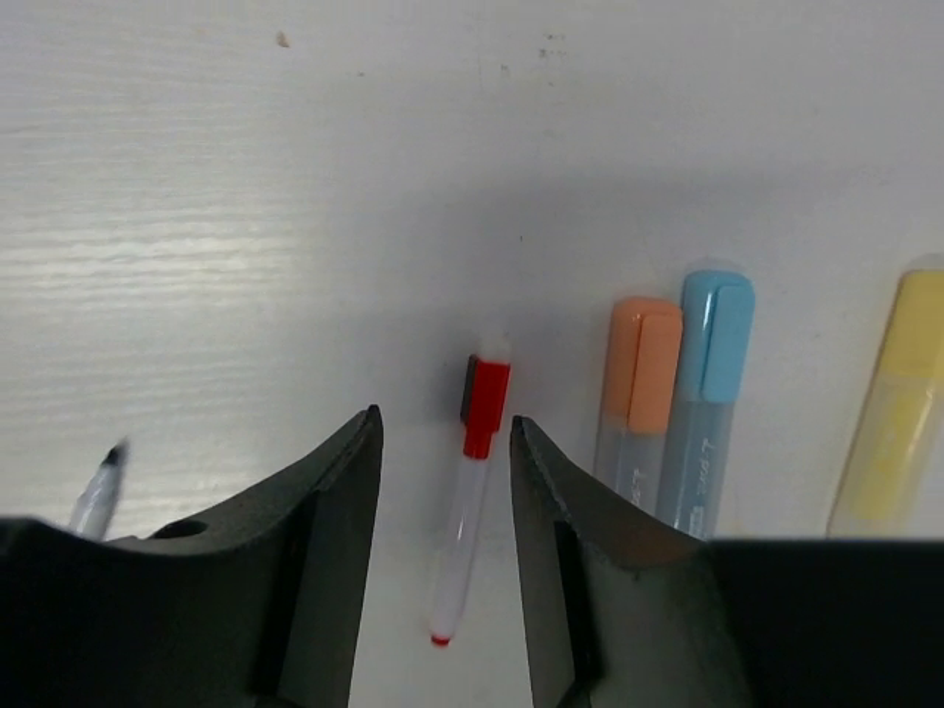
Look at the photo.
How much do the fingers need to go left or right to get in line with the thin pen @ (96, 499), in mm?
For the thin pen @ (96, 499): 111 mm to the left.
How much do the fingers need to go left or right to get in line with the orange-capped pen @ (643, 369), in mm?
For the orange-capped pen @ (643, 369): 64 mm to the right.
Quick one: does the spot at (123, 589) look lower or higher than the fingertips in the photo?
The spot at (123, 589) is lower in the photo.
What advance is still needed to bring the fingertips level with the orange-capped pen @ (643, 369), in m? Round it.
0.04 m more.
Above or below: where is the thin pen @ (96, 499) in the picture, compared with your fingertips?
In the picture, the thin pen @ (96, 499) is below the fingertips.
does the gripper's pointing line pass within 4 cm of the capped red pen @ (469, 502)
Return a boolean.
false
